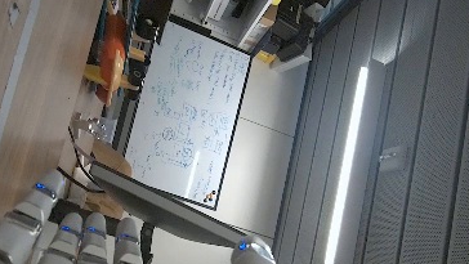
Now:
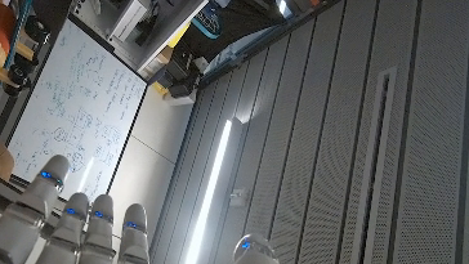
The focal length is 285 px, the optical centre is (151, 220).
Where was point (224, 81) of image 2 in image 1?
[350, 21]
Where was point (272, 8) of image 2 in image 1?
out of view
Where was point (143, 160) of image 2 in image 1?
[256, 140]
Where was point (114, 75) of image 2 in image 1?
[213, 59]
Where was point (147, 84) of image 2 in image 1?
[251, 56]
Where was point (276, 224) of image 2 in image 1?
[463, 183]
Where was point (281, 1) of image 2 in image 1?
out of view
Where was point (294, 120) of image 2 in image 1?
out of view
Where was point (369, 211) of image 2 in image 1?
out of view
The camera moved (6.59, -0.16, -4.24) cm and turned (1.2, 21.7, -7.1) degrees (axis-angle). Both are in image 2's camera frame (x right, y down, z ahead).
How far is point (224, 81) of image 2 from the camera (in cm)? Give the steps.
In image 1: (350, 21)
Lens distortion: small, but non-square pixels can throw off triangulation
Depth by eye ≈ 266.0 cm
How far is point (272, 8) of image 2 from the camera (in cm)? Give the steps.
In image 1: out of view, so can't triangulate
Depth by eye ≈ 204.5 cm
